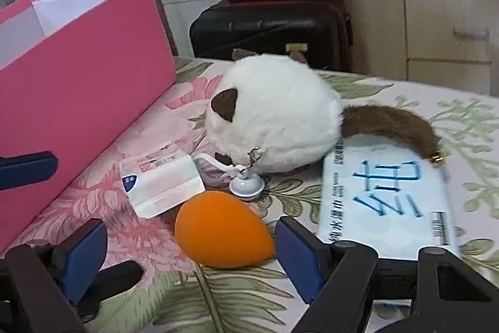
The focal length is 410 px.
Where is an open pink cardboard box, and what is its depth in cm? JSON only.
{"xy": [53, 97], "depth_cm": 28.5}
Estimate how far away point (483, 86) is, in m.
0.869
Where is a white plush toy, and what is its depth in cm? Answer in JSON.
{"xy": [272, 119], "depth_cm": 22.8}
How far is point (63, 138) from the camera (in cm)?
29.8
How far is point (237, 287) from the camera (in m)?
0.202
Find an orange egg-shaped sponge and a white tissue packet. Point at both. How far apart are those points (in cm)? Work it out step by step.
Orange egg-shaped sponge: pixel (221, 234), depth ≈ 20.4 cm
White tissue packet: pixel (164, 183), depth ≈ 21.9 cm
Difference in the image plane ≈ 3.9 cm
Depth difference = 21.9 - 20.4 = 1.5 cm
Total distance = √(difference in the image plane² + depth difference²) = √(3.9² + 1.5²) = 4.2 cm
